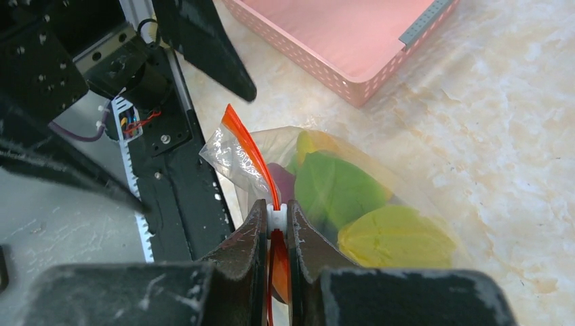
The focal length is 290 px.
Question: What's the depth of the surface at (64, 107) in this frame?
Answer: It's roughly 0.161 m from the lens.

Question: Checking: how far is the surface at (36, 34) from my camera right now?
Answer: Looks like 0.130 m.

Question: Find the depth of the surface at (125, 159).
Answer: Roughly 0.443 m.

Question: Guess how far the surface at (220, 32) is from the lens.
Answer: Maybe 0.159 m.

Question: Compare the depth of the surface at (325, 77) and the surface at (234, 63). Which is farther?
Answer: the surface at (325, 77)

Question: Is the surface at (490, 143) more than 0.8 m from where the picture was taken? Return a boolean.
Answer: False

